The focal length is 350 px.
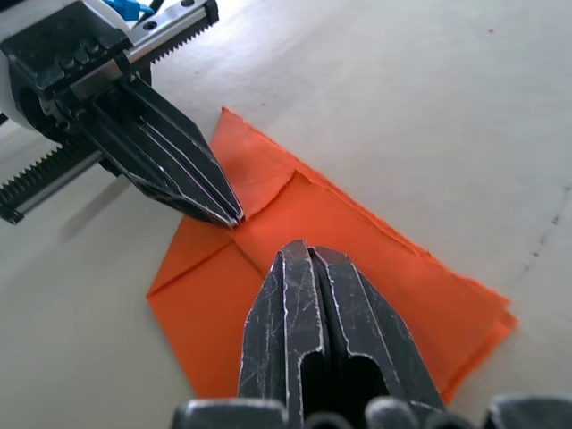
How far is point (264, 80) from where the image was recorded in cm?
16.9

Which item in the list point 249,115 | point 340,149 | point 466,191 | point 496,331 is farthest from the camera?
point 249,115

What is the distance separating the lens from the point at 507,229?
92 millimetres

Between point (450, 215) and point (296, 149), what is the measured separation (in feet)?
0.202

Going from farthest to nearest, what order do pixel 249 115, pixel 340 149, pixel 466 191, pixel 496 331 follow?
pixel 249 115
pixel 340 149
pixel 466 191
pixel 496 331

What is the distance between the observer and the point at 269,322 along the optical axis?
0.066 meters

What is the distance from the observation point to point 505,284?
8.5 cm

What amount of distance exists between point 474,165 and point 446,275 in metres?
0.038

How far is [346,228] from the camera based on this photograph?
0.358 feet

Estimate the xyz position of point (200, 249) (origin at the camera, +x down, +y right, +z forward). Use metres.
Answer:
(0.014, -0.031, 0.125)

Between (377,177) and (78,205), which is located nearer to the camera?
(377,177)

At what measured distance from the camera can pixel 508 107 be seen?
0.113 m

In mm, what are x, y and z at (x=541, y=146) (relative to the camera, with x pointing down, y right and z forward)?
(-20, 76, 102)

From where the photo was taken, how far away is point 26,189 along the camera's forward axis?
5.37 inches

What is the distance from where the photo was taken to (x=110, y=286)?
129 millimetres

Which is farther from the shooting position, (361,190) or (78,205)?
(78,205)

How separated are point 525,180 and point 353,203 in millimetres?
49

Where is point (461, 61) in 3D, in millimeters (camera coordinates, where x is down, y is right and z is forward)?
(-58, 67, 132)

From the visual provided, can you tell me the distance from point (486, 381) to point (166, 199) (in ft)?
0.353

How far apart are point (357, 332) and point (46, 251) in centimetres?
15.0

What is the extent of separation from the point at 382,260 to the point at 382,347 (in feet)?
0.135

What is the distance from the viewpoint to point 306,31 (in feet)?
0.597

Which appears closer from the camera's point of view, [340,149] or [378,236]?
[378,236]
